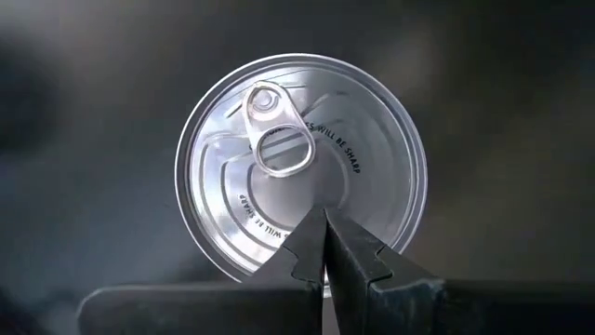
- finger alignment to the silver pull-tab lid seen at 270,111: Left: 0.022 metres, up: 0.037 metres
- fingertip approach offset of the silver pull-tab lid seen at 270,111: 0.022 metres
